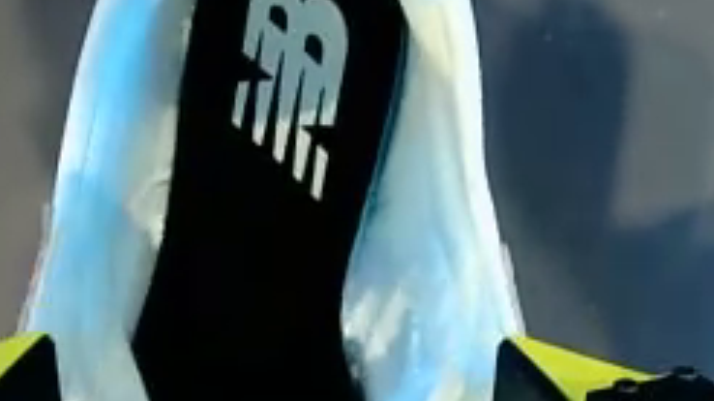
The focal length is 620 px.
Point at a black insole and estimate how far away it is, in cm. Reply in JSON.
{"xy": [294, 62], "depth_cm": 16.0}
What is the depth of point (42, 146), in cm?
21.3
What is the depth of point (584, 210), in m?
0.214
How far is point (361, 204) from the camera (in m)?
0.161
